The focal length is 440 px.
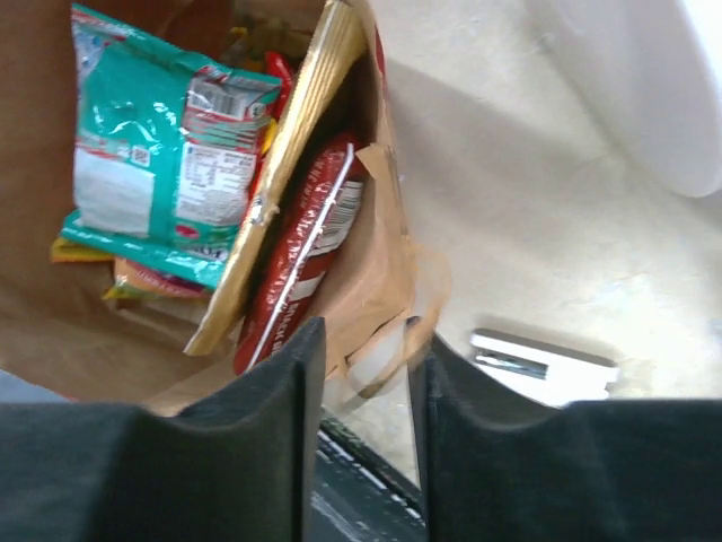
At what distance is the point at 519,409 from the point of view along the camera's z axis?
2.85 inches

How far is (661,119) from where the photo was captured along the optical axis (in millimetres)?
183

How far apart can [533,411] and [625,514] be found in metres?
0.033

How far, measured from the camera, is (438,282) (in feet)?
1.233

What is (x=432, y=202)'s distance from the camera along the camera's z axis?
0.379 metres

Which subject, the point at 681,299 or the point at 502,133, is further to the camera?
the point at 502,133

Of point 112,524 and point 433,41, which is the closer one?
point 112,524

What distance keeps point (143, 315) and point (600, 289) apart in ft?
1.157

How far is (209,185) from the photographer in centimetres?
31.9

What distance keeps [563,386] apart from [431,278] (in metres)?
0.132

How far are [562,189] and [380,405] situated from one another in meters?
0.243

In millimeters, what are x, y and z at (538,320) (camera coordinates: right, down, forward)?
(133, 34, 346)

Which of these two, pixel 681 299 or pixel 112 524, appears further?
pixel 681 299

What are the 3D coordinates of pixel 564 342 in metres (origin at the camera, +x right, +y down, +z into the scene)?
(0.151, 0.051, 0.340)

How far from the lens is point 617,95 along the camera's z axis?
0.227 metres

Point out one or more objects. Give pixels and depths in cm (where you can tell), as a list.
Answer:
- red packet [300,265]
- teal packet [158,158]: 30.7 cm
- gold packet [288,169]

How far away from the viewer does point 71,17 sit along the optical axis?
0.276 meters

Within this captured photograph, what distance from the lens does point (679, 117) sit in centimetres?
16.2
